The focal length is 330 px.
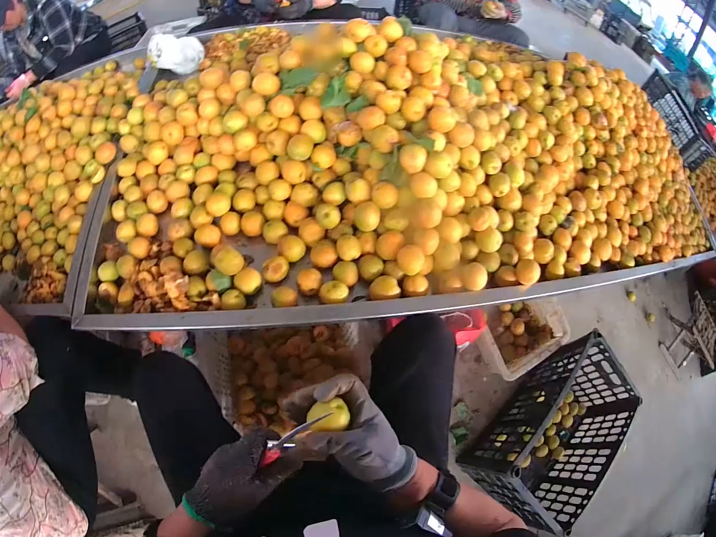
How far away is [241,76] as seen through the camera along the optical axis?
56.5 cm

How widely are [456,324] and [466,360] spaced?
0.229 metres

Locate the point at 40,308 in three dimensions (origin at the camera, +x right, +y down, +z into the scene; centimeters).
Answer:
(-56.9, 7.6, 39.3)

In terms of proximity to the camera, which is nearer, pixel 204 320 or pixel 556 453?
pixel 204 320

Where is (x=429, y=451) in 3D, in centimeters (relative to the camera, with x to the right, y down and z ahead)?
(11.7, 27.3, 44.1)

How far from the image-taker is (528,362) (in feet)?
2.910

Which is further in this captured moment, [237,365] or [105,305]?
[237,365]

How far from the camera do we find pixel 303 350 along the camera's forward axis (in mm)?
808

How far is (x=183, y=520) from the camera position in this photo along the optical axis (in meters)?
0.241

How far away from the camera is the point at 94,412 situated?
0.696m

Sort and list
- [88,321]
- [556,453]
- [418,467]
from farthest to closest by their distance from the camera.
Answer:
[556,453] → [88,321] → [418,467]

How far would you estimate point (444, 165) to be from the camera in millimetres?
526

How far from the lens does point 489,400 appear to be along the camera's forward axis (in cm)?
91.5

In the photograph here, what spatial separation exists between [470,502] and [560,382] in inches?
32.76

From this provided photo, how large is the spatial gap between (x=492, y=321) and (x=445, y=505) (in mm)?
814

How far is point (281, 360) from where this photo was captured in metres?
0.801

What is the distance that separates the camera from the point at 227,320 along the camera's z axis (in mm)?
479

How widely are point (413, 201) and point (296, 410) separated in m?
0.403

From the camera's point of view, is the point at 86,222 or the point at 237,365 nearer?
the point at 86,222

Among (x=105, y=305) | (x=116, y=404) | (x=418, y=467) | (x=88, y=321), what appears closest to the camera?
(x=418, y=467)

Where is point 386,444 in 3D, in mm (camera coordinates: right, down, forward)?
(36, 181, 311)

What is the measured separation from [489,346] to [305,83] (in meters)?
0.813

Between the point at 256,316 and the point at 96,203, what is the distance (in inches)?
17.12
